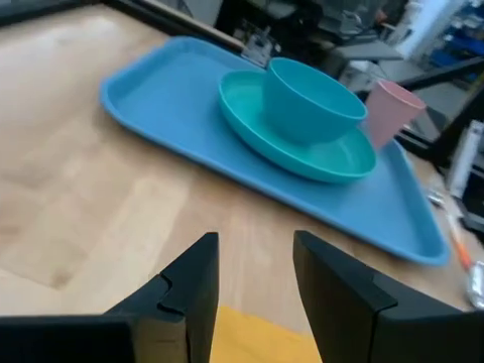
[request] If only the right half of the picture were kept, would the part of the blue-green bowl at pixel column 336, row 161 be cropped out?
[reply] no
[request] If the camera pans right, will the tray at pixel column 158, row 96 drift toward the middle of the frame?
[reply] no
